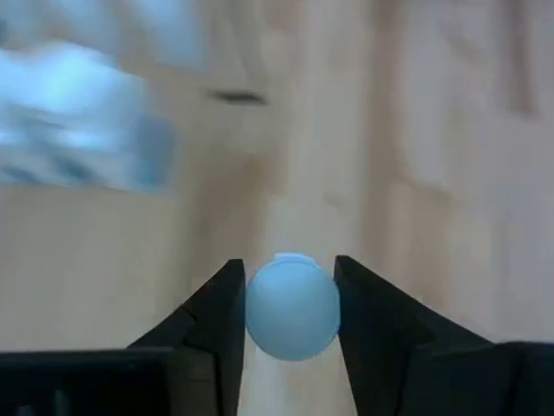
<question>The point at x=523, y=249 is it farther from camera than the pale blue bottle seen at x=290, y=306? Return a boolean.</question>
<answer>True</answer>
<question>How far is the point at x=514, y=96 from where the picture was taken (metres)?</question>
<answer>0.386</answer>
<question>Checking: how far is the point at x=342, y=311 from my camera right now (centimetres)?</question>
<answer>9.6</answer>
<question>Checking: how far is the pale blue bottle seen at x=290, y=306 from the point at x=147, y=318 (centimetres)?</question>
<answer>29.5</answer>
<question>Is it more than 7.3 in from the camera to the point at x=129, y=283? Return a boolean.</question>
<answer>True</answer>
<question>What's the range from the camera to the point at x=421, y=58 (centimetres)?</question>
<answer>41.2</answer>
